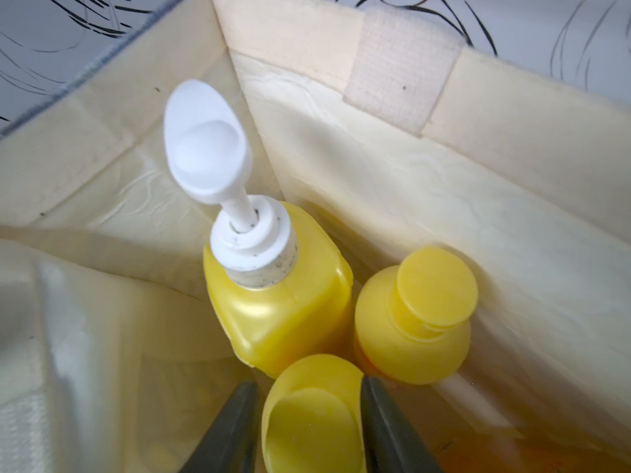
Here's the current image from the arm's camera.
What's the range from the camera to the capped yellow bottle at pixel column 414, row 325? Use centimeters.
around 10.5 centimetres
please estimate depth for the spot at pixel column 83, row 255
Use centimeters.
around 13.3 centimetres
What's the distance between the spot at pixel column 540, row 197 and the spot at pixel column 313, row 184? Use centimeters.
around 11.0 centimetres
